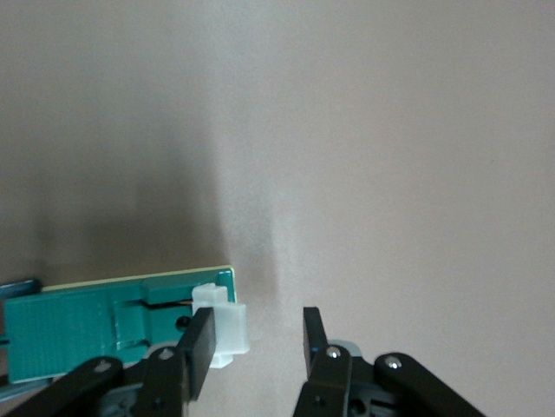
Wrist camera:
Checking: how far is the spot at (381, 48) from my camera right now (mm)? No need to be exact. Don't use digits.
Two hundred fifty-six millimetres.
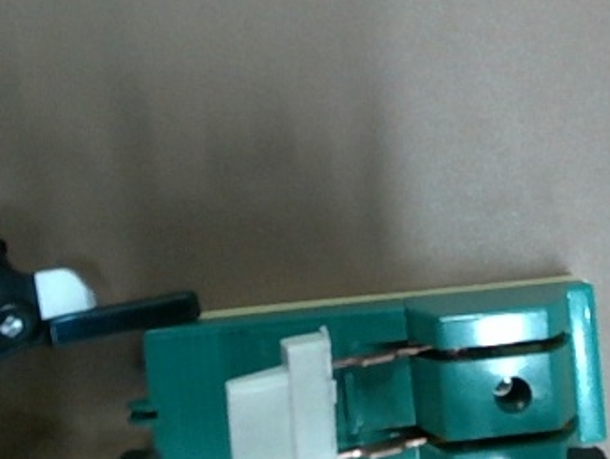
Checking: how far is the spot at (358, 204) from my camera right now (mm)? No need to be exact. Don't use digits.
Two hundred eight millimetres.
